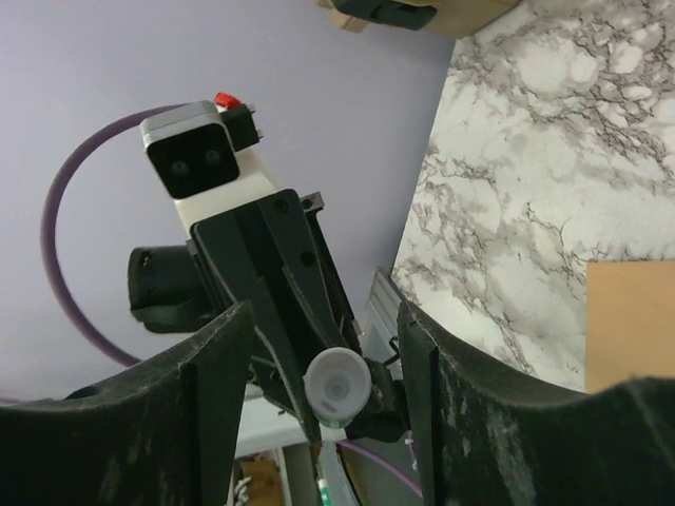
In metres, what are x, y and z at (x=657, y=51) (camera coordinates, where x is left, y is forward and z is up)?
(-0.240, 0.310, 0.155)

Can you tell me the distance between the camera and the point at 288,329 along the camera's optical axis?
19.6 cm

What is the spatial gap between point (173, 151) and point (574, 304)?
13.55 inches

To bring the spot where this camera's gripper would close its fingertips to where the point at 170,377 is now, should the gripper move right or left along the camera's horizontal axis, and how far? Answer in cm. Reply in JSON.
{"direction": "left", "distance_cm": 2.7}

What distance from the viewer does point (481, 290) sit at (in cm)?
48.8

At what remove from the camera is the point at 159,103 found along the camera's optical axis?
0.57m

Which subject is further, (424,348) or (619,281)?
(619,281)

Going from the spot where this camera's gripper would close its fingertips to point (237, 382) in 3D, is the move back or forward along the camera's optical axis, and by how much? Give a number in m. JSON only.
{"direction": "back", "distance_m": 0.027}

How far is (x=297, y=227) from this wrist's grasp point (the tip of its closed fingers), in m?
0.07

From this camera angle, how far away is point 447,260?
561 millimetres

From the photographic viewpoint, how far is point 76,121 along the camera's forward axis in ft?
1.81

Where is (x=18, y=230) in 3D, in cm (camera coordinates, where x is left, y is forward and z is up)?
(46.8, 59.2, 3.7)

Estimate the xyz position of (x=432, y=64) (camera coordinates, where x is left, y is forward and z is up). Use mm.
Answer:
(-141, 630, 293)

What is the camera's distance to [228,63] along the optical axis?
0.57m

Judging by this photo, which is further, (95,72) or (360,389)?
(95,72)

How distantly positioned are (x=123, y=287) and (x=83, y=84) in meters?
0.31

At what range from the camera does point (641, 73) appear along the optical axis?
1.049ft

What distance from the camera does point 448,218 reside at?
0.57m

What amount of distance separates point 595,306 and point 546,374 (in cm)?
8.5

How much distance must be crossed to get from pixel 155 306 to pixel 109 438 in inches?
9.94

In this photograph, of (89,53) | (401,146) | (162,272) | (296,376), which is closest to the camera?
(296,376)

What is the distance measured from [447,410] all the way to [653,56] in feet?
1.21

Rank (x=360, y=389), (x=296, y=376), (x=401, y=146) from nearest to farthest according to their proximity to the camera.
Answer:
(x=360, y=389) → (x=296, y=376) → (x=401, y=146)

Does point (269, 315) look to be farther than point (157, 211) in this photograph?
No

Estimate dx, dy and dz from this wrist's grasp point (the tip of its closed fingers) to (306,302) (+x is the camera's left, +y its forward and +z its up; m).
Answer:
(0.010, 0.046, -0.002)

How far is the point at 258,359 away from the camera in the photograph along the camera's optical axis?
0.22 m

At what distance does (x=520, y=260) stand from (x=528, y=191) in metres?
0.07
